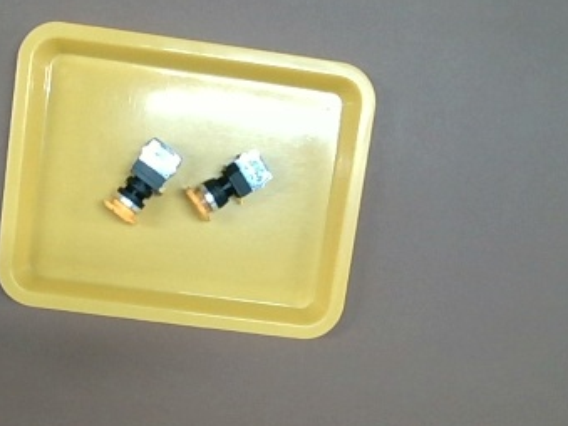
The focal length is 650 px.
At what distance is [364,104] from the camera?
2.060 feet

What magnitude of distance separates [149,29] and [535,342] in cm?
50.0

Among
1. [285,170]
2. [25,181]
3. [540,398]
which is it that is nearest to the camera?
[25,181]

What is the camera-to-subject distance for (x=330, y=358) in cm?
66.3

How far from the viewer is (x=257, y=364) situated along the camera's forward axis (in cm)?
65.1

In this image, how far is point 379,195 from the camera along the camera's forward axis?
660 millimetres

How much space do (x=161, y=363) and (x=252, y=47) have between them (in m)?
0.32

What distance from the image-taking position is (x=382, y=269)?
665 millimetres

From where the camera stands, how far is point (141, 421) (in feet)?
2.09

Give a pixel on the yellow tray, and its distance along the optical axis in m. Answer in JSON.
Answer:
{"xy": [168, 317], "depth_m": 0.609}

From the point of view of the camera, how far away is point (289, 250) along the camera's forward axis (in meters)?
0.65

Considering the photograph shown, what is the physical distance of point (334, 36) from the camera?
2.106 feet

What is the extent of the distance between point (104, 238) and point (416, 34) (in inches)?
14.27

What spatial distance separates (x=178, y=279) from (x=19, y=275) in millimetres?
153

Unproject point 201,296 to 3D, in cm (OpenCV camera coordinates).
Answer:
(-8.3, 8.3, 63.9)

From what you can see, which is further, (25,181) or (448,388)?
(448,388)

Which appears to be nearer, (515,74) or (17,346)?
(17,346)

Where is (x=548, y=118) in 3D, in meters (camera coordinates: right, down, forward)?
(0.259, -0.093, 0.681)
